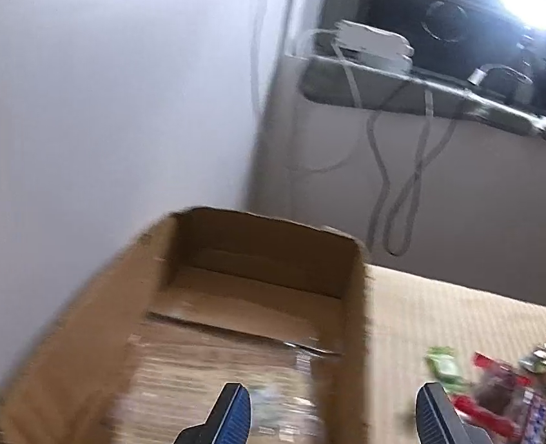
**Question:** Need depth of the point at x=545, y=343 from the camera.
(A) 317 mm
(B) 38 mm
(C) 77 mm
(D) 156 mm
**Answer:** (A) 317 mm

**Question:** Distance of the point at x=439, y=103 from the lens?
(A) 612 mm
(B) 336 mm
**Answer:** (A) 612 mm

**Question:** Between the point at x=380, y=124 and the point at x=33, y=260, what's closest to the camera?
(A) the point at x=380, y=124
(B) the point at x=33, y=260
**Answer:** (B) the point at x=33, y=260

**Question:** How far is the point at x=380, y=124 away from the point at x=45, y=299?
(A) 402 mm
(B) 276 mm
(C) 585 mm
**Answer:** (C) 585 mm

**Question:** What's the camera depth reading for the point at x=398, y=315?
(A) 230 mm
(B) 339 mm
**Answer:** (B) 339 mm

